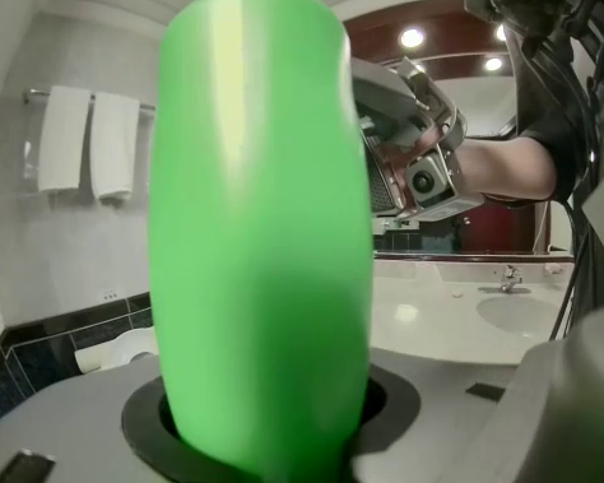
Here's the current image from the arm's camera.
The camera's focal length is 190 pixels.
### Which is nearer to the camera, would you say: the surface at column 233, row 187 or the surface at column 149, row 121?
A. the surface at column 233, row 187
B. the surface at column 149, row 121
A.

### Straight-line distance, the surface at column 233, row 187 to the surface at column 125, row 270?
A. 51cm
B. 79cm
B.

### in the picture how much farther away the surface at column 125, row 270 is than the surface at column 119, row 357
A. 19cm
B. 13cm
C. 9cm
A.

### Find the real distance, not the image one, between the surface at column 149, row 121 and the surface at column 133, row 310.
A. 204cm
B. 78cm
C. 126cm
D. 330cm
B.

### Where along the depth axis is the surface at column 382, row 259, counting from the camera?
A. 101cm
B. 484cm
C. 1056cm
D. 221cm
A.

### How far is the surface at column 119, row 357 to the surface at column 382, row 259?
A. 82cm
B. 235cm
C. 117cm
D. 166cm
C.

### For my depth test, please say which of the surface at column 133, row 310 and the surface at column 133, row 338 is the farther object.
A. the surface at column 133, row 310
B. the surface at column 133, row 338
A.

